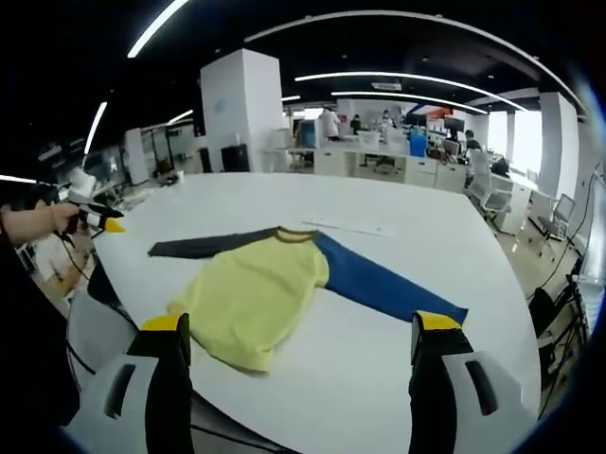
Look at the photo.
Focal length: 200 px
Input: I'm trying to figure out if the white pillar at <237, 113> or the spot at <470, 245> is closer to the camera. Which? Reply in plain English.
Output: Of the white pillar at <237, 113> and the spot at <470, 245>, the shallower in depth is the spot at <470, 245>.
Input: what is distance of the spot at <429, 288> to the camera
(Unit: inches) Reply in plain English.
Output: Seen from the camera, the spot at <429, 288> lies at a depth of 14.3 inches.
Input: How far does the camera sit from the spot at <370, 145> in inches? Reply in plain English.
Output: The spot at <370, 145> appears at a camera distance of 85.5 inches.
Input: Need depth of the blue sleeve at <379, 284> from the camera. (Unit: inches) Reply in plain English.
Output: The camera's distance to the blue sleeve at <379, 284> comes out to 15.7 inches.
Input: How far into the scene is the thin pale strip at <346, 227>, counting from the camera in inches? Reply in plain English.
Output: By my estimate, the thin pale strip at <346, 227> is 24.7 inches from the camera.
